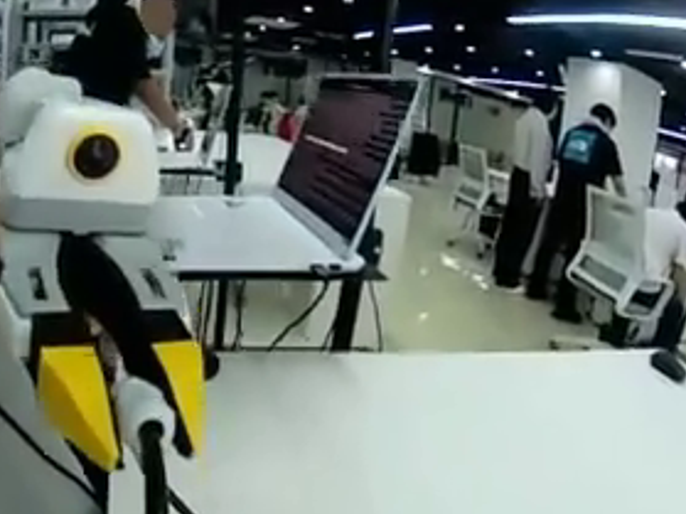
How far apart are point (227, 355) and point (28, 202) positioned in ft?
1.616

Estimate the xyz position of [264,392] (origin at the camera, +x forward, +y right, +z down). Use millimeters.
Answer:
(594, -91, 160)

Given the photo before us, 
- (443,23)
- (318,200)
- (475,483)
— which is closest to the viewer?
(475,483)

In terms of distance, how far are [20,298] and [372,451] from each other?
1.429ft

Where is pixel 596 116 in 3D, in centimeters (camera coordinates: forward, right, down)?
(327.8, 184.2, -100.4)

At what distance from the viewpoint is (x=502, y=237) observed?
391.9cm

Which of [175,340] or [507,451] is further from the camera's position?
[507,451]

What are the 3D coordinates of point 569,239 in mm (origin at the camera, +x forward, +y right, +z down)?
(3461, 1632, -159)

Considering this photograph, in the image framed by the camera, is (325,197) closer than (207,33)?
Yes

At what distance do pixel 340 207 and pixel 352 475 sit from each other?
0.341 m

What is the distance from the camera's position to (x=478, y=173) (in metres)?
4.495

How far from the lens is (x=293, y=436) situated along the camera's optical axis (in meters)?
0.525

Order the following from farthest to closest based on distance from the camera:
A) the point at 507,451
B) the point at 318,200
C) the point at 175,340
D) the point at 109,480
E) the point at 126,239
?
1. the point at 318,200
2. the point at 507,451
3. the point at 109,480
4. the point at 126,239
5. the point at 175,340

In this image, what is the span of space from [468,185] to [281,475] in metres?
4.415

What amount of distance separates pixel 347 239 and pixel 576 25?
5.695m

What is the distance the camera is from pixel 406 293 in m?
3.336

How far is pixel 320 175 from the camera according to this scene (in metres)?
0.765

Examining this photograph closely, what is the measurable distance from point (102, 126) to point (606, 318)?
3.686 metres

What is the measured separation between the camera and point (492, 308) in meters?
3.389

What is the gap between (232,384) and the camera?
59.7 cm

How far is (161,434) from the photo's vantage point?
6.01 inches

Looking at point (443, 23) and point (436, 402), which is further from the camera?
point (443, 23)

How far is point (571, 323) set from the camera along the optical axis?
3.401 meters
